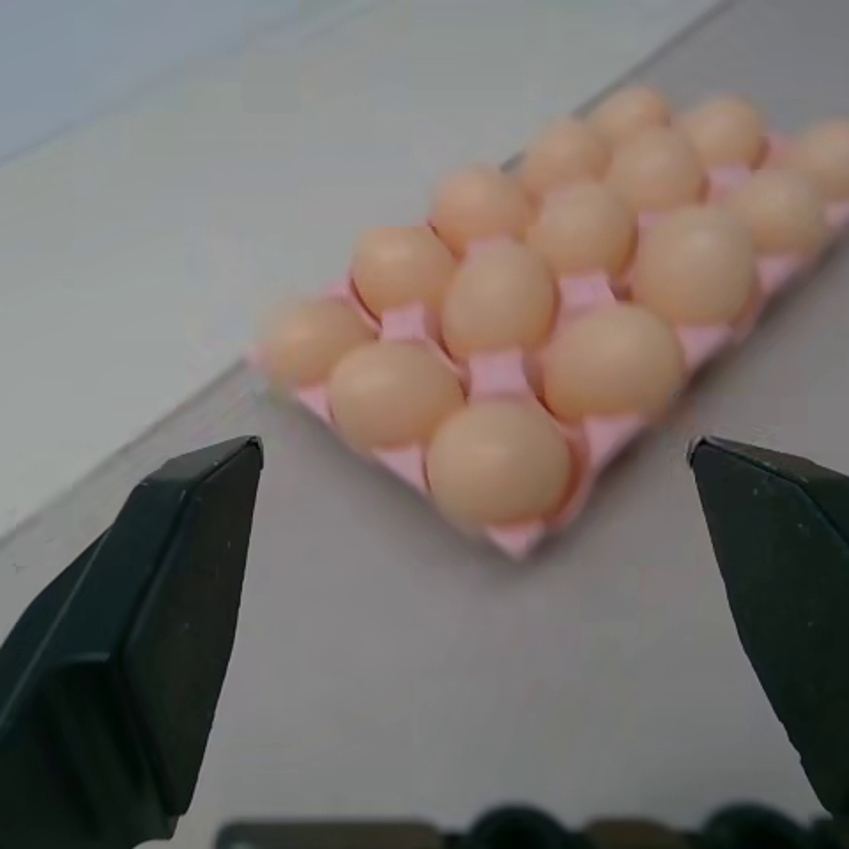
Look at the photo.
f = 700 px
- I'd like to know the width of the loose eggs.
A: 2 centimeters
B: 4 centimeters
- B
